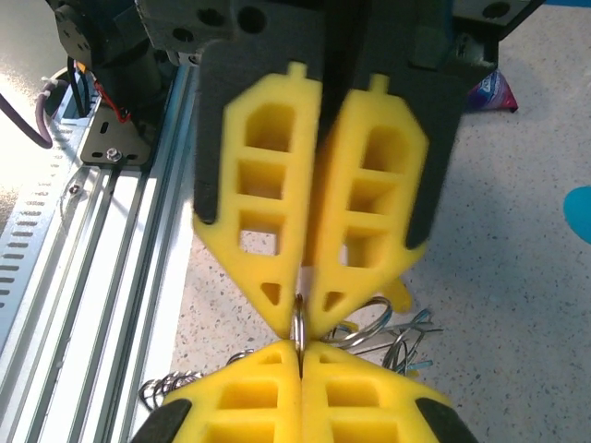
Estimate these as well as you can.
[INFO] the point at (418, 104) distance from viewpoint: 3.2 inches
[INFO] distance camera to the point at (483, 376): 11.8 inches
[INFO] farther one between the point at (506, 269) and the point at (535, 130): the point at (535, 130)
